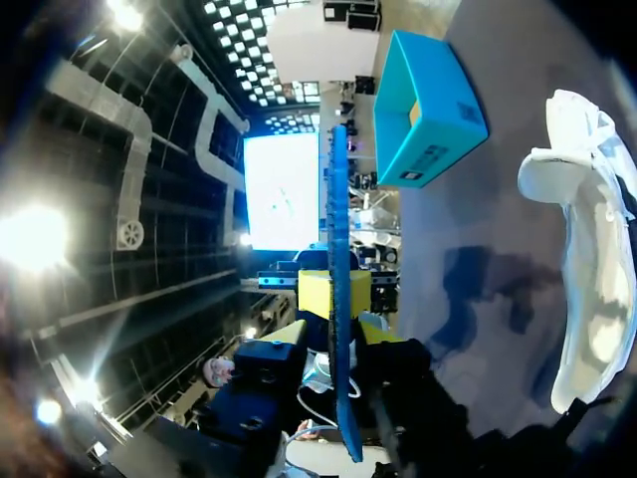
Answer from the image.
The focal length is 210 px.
real distance pixel (185, 290) to pixel (242, 101) = 6.62 m
pixel (185, 290) distance from lens = 4.73 m
pixel (462, 263) range from camera = 0.39 m
distance from pixel (462, 263) to pixel (225, 179) = 7.08 m
